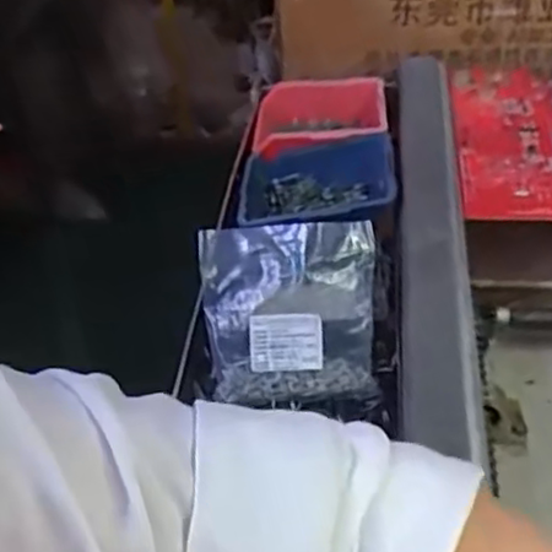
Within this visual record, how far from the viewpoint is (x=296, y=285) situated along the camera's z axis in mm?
572

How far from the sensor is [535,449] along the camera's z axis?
2.107 ft

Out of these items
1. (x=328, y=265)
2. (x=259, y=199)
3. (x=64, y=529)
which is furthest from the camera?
(x=259, y=199)

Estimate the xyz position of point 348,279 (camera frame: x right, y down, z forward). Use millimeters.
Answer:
(52, 2, 574)

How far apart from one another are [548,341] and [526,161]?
178 millimetres

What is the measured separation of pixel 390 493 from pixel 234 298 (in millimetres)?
311

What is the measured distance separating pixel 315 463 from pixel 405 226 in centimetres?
41.5

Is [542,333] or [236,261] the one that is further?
[542,333]

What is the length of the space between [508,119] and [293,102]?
9.51 inches

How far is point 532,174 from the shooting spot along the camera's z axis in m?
0.76

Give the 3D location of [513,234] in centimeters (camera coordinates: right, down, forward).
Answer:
(20.9, -3.6, 71.2)

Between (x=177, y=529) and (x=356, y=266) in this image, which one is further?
(x=356, y=266)

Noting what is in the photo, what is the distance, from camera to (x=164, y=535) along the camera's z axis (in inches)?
10.03

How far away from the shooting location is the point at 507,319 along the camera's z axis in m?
0.71

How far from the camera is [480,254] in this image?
2.388 ft

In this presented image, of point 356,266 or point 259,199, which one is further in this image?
point 259,199

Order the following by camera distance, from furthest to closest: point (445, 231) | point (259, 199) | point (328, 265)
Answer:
point (259, 199) → point (445, 231) → point (328, 265)

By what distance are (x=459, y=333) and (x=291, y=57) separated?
2.027 ft

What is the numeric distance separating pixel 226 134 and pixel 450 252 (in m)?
2.18

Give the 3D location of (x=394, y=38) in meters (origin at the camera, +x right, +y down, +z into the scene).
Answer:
(0.147, -0.294, 1.014)

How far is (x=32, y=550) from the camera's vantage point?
233 millimetres

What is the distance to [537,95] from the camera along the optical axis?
35.49 inches

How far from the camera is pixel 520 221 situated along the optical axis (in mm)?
705
